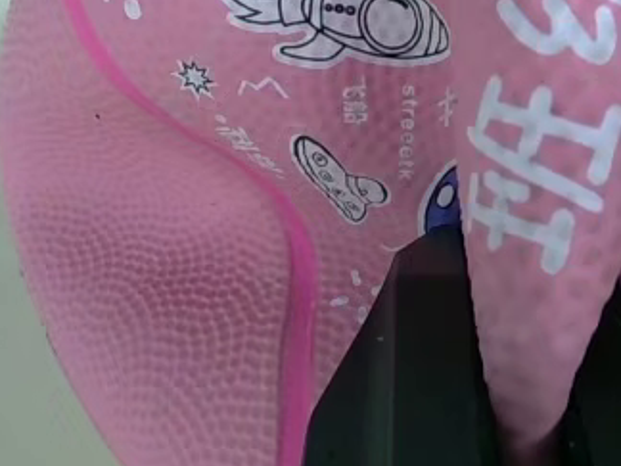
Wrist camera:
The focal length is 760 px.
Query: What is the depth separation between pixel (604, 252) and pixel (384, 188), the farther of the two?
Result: Roughly 5.0 centimeters
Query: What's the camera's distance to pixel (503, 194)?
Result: Roughly 5.9 centimeters
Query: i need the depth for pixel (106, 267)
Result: Roughly 12.8 centimeters
